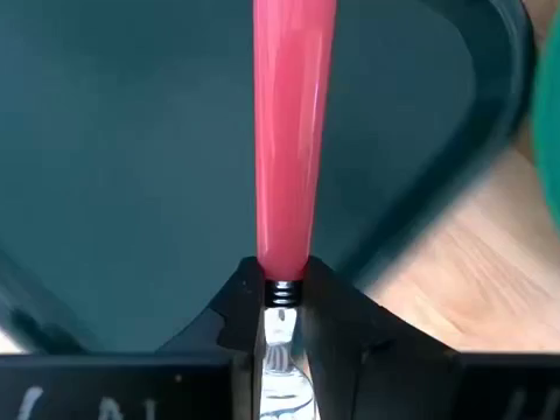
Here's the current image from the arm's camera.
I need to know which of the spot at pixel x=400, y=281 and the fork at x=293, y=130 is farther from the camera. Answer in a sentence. Ranking the spot at pixel x=400, y=281 and the fork at x=293, y=130 by depth, the farther comes out as the spot at pixel x=400, y=281.
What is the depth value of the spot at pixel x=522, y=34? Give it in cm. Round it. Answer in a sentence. The spot at pixel x=522, y=34 appears at a camera distance of 19 cm.
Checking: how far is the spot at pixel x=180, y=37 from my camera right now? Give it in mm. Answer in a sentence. Looking through the camera, the spot at pixel x=180, y=37 is about 231 mm away.
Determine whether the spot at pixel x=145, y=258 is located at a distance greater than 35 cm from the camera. No
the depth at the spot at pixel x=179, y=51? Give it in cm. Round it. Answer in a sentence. Along the camera's viewing axis, the spot at pixel x=179, y=51 is 23 cm out.
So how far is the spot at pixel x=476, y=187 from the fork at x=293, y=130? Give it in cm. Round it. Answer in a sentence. The distance from the spot at pixel x=476, y=187 to the fork at x=293, y=130 is 17 cm.
